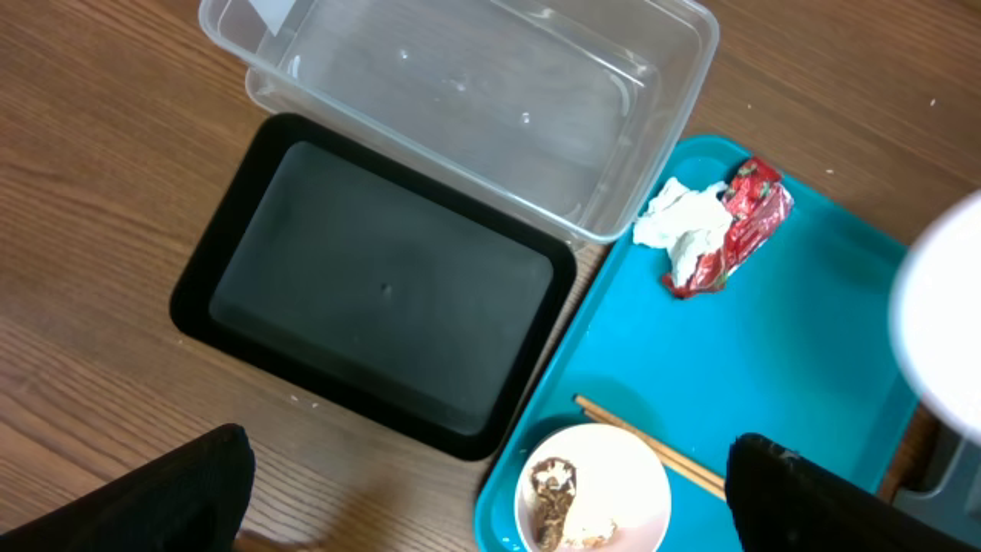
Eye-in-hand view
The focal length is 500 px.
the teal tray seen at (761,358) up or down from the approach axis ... down
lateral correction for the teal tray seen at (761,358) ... right
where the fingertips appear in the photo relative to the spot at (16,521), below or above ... above
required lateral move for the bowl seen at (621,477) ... right
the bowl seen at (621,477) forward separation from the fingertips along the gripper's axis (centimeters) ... 22
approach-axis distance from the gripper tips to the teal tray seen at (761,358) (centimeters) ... 29
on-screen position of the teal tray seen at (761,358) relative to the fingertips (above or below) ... above
